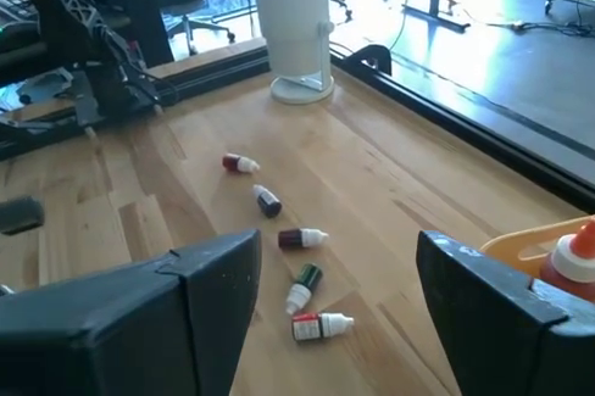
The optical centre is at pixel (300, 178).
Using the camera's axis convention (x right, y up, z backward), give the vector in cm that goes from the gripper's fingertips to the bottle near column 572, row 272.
(14.9, -3.9, -12.7)

